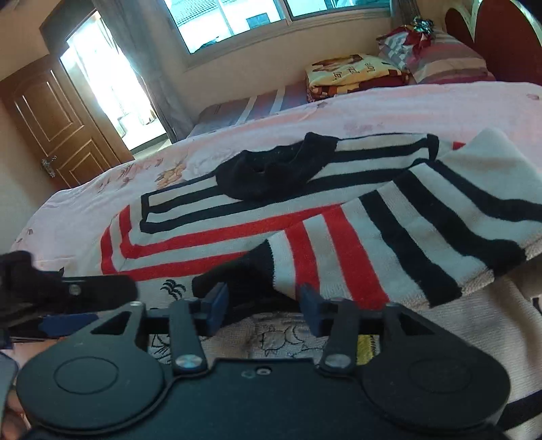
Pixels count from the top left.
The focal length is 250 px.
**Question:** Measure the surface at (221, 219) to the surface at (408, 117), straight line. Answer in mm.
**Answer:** Close to 298 millimetres.

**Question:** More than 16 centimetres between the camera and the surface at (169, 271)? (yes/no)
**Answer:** Yes.

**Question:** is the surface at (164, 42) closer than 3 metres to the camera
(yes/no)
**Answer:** Yes.

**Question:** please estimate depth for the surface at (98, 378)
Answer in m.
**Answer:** It's 0.043 metres away.

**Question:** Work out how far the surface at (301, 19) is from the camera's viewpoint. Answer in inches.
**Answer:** I'd estimate 50.3 inches.

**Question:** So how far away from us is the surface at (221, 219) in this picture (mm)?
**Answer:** That's 280 millimetres.

